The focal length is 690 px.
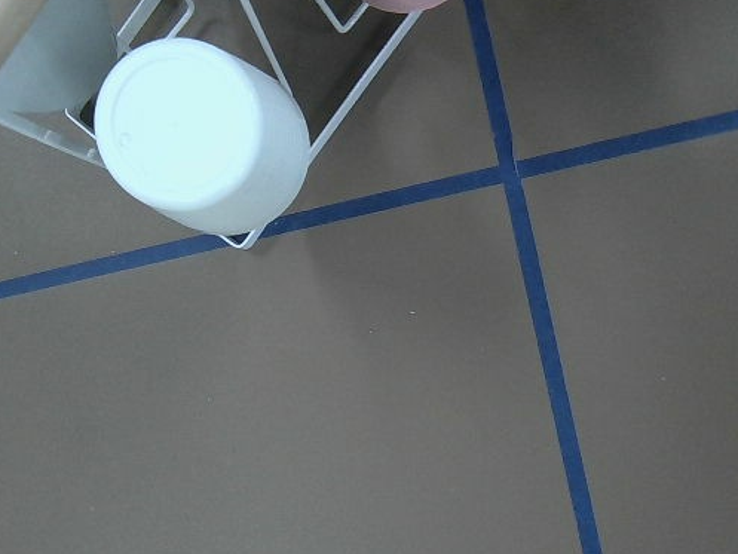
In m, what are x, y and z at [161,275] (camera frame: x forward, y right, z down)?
(0.402, -0.122, -0.001)

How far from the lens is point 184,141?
0.761ft

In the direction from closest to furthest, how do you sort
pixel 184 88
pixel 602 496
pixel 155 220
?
pixel 184 88, pixel 602 496, pixel 155 220

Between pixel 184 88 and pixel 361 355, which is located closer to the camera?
pixel 184 88

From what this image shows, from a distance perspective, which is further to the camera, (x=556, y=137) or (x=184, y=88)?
(x=556, y=137)

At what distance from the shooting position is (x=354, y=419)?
1.279 ft

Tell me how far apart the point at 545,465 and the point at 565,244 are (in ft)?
0.399

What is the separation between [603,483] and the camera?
0.376 meters

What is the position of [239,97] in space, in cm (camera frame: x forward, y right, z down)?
(23.0, -4.3, -6.0)

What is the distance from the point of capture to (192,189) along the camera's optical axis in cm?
23.3

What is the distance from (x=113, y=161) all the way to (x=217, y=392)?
0.645ft

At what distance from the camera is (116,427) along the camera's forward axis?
40.3 centimetres

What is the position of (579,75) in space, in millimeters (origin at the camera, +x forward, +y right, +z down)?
(381, 114, -109)

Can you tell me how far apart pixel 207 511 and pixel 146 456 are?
49 millimetres

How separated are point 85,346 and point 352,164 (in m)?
0.192

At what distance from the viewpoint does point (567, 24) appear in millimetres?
382

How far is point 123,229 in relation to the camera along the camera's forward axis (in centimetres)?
40.5

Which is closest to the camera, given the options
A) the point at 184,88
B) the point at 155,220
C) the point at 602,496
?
the point at 184,88

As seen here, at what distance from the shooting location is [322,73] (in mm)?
394

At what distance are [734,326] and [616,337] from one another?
6.0 centimetres

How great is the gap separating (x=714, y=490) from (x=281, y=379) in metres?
0.243

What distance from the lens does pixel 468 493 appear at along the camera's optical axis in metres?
0.383
